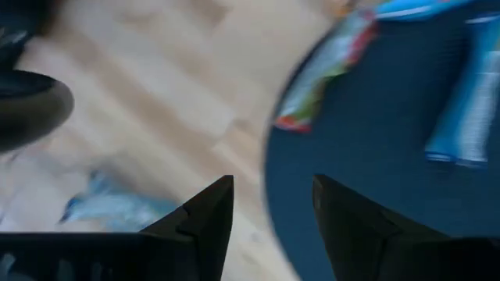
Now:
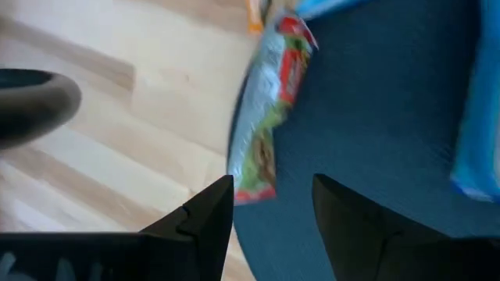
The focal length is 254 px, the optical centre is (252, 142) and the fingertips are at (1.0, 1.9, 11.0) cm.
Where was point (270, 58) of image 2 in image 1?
[347, 32]
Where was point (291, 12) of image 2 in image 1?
[371, 10]
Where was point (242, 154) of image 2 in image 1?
[303, 89]
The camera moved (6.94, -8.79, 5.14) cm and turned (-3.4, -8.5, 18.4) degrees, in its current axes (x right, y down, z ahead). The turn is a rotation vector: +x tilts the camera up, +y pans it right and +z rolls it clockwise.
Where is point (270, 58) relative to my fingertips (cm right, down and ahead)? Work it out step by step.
Same point in image 1: (347, 32)
Lens distortion: small
Without the rotation = (347, 32) rotated by (3.4, 8.5, -18.4) degrees = (349, -27)
Parallax in y = -27 − 58 = -85 px
Pixels from centre = -27 − 142 = -169 px
Depth = (focal length × move down − pixels from centre × move ahead) ÷ parallax = (254 × (-8.79) − (-169) × 5.14) ÷ (-85) = (-2232.66 − (-868.66)) ÷ (-85) = -1364 ÷ (-85) = 16.0 cm
Right of the camera = (x − centre x) × depth ÷ focal length = (270 − 252) × 16.0 ÷ 254 = 1.1 cm
Down from the camera = (y − centre y) × depth ÷ focal length = (58 − 142) × 16.0 ÷ 254 = -5.3 cm
From the fingertips = (right, down, depth) − fingertips = (1.1, -5.3, 16.0) − (1.0, 1.9, 11.0) = (0.1, -7.2, 5.0) cm
If I closed now, would that point be between the fingertips? no
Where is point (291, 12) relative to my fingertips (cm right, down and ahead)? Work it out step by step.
Same point in image 1: (371, 10)
Lens distortion: small
Without the rotation = (371, 10) rotated by (3.4, 8.5, -18.4) degrees = (368, -62)
Parallax in x = 368 − 291 = 77 px
Pixels from centre = 368 − 252 = 116 px
Depth = (focal length × move right − pixels from centre × move ahead) ÷ parallax = (254 × 6.94 − 116 × 5.14) ÷ 77 = (1762.76 − 596.24) ÷ 77 = 1166.52 ÷ 77 = 15.1 cm
Right of the camera = (x − centre x) × depth ÷ focal length = (291 − 252) × 15.1 ÷ 254 = 2.3 cm
Down from the camera = (y − centre y) × depth ÷ focal length = (12 − 142) × 15.1 ÷ 254 = -7.7 cm
From the fingertips = (right, down, depth) − fingertips = (2.3, -7.7, 15.1) − (1.0, 1.9, 11.0) = (1.3, -9.6, 4.1) cm
If I closed now, would that point be between the fingertips? no
